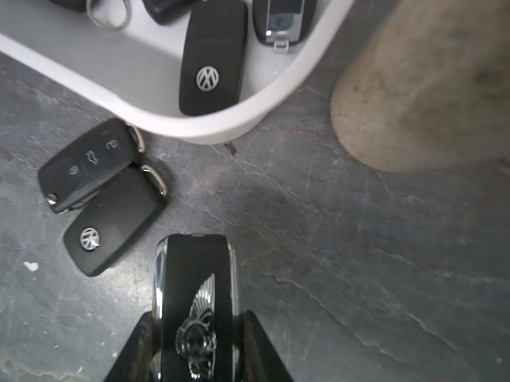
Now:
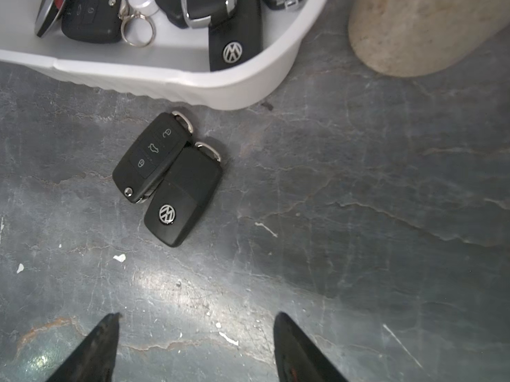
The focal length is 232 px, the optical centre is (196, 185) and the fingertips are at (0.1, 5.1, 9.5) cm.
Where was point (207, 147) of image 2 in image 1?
[154, 174]
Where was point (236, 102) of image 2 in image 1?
[194, 139]
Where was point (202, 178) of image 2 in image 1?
[137, 210]
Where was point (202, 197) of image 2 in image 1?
[132, 232]
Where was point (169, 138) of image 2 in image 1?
[112, 152]
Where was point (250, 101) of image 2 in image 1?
[211, 141]
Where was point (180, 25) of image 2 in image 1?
[157, 20]
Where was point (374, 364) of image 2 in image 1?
out of view
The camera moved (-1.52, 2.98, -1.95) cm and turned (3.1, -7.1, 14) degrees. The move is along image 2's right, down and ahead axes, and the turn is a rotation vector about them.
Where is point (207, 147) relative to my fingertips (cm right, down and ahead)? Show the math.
Same point in image 1: (154, 174)
Lens distortion: small
With the camera's turn undone = (154, 174) rotated by (-3.1, 7.1, -14) degrees = (183, 193)
Shift in y = 193 - 147 = 46 px
Pixels from centre = 193 - 185 = 8 px
Depth = (focal length * move down - pixels from centre * move ahead) / shift = (232 * 2.98 - 8 * (-1.95)) / 46 = (691.36 - (-15.6)) / 46 = 706.96 / 46 = 15.4 cm
Right of the camera = (x - centre x) * depth / focal length = (207 - 196) * 15.4 / 232 = 0.7 cm
Down from the camera = (y - centre y) * depth / focal length = (147 - 185) * 15.4 / 232 = -2.5 cm
Offset = (right, down, depth) - fingertips = (0.7, -2.5, 15.4) - (0.1, 5.1, 9.5) = (0.6, -7.6, 5.9) cm
Between the fingers? no
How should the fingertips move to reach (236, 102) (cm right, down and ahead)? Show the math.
Same point in image 1: (194, 139)
Lens distortion: small
With the camera's turn undone = (194, 139) rotated by (-3.1, 7.1, -14) degrees = (213, 150)
Shift in y = 150 - 102 = 48 px
Pixels from centre = 150 - 185 = -35 px
Depth = (focal length * move down - pixels from centre * move ahead) / shift = (232 * 2.98 - (-35) * (-1.95)) / 48 = (691.36 - 68.25) / 48 = 623.11 / 48 = 13.0 cm
Right of the camera: about 2.2 cm
Down from the camera: about -4.4 cm
Offset = (right, down, depth) - fingertips = (2.2, -4.4, 13.0) - (0.1, 5.1, 9.5) = (2.1, -9.5, 3.5) cm
Between the fingers? no
